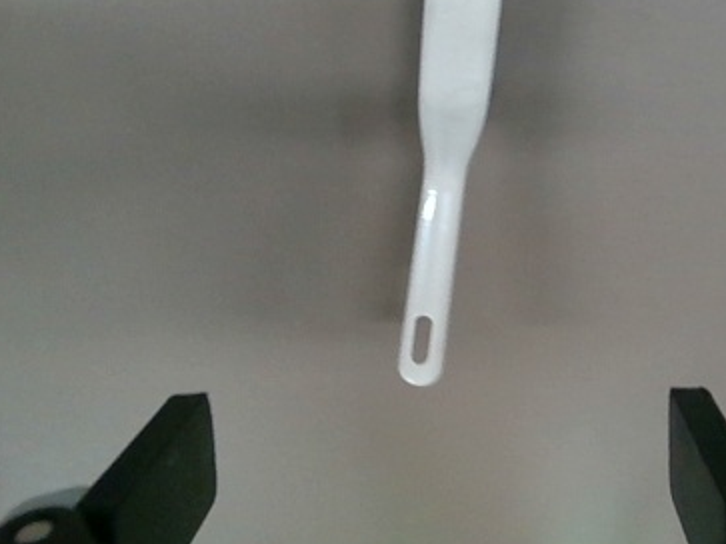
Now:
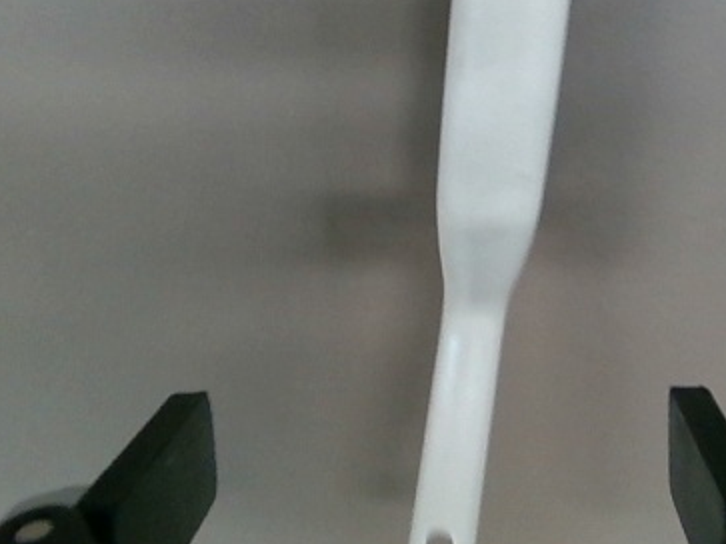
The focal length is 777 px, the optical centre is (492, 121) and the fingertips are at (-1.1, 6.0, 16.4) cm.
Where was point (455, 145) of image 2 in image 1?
[428, 64]
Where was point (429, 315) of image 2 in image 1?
[411, 181]
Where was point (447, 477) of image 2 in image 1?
[427, 282]
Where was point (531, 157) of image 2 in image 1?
[481, 70]
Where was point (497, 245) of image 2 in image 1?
[459, 128]
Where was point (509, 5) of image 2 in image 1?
out of view
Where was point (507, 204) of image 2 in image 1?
[465, 101]
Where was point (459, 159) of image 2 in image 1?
[431, 73]
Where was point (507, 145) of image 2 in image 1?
[464, 64]
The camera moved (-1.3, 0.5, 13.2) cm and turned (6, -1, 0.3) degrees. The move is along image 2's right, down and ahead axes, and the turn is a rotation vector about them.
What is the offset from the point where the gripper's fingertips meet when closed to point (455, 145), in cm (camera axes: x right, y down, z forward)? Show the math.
In image 1: (428, 64)
Lens distortion: small, but there's too little parallax to triangulate reliably
Depth by eye ≈ 27.2 cm
Right of the camera = (x − centre x) × depth / focal length = (455 − 492) × 27.2 / 777 = -1.3 cm
Down from the camera = (y − centre y) × depth / focal length = (145 − 121) × 27.2 / 777 = 0.8 cm
From the fingertips = (right, down, depth) − fingertips = (-1.3, 0.8, 27.2) − (-1.1, 6.0, 16.4) = (-0.2, -5.2, 10.8) cm
Is that point where the fingertips would close? no
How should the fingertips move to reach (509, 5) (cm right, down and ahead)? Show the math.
In image 1: out of view, so can't triangulate
Depth by eye ≈ 25.7 cm
Right of the camera = (x − centre x) × depth / focal length = (509 − 492) × 25.7 / 777 = 0.6 cm
Down from the camera = (y − centre y) × depth / focal length = (5 − 121) × 25.7 / 777 = -3.8 cm
From the fingertips = (right, down, depth) − fingertips = (0.6, -3.8, 25.7) − (-1.1, 6.0, 16.4) = (1.7, -9.8, 9.3) cm
Is that point where the fingertips would close? no
